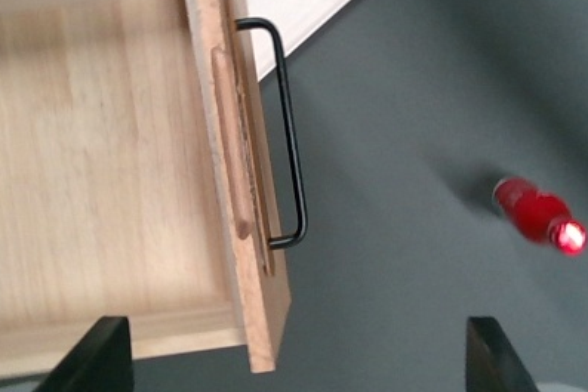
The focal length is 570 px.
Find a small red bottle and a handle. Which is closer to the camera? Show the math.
Small red bottle: at (539, 213), depth ≈ 52.7 cm
Handle: at (243, 24), depth ≈ 40.5 cm
Depths: 40.5 < 52.7
Closer to the camera: handle
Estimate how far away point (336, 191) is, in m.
0.675
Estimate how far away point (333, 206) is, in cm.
67.7
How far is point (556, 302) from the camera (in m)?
0.671
